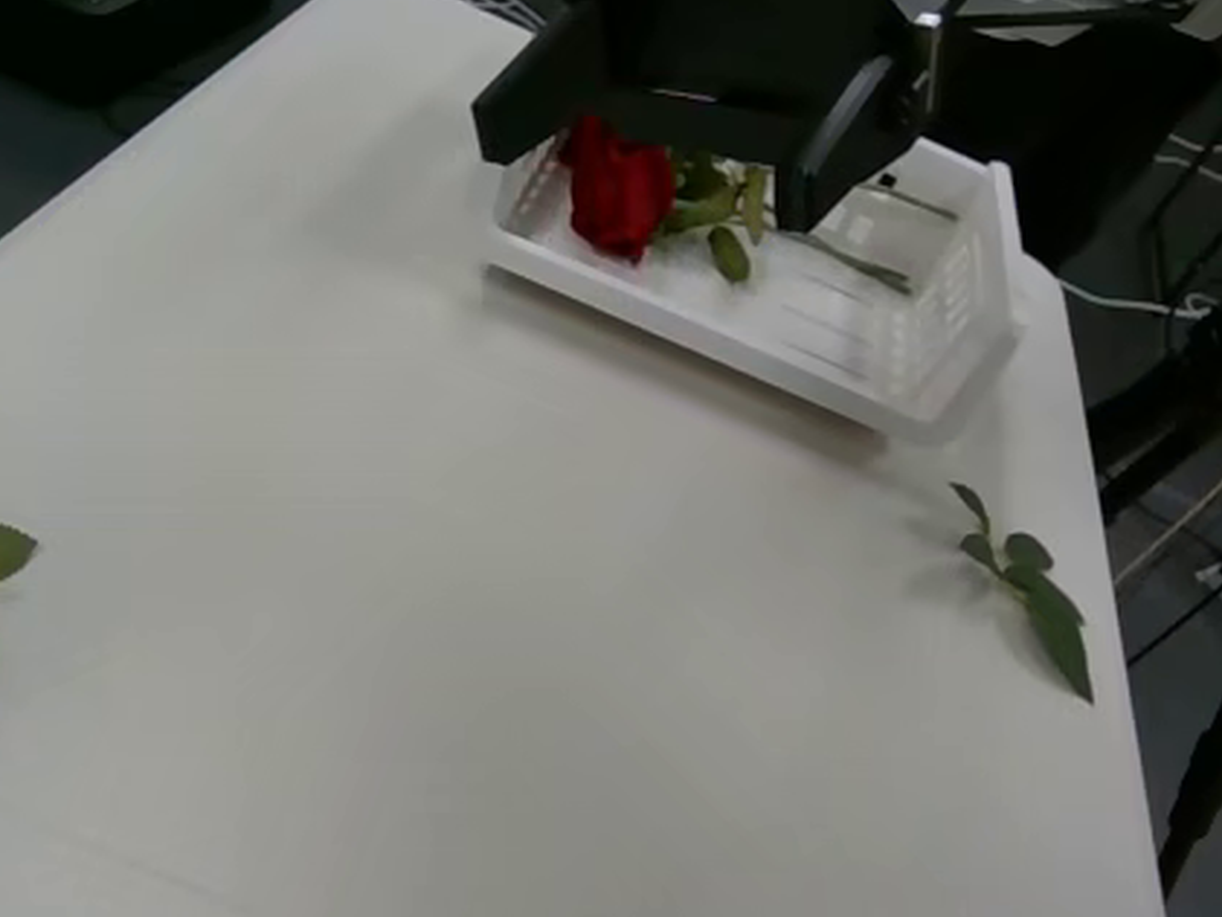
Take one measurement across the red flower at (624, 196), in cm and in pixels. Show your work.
True size ~ 7.4 cm
Endpoints: (574, 173), (663, 215)
Size in the image = sqrt((663 - 574)**2 + (215 - 173)**2) = 98 px
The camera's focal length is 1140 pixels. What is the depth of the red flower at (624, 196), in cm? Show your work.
Distance = focal length * true size / size in the image = 1140 * 7.4 / 98 = 86.1 cm
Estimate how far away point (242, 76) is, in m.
0.853
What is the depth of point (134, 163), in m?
0.739
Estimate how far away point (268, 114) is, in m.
0.827
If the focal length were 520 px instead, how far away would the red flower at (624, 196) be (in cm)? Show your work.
Distance = focal length * true size / size in the image = 520 * 7.4 / 98 = 39.3 cm
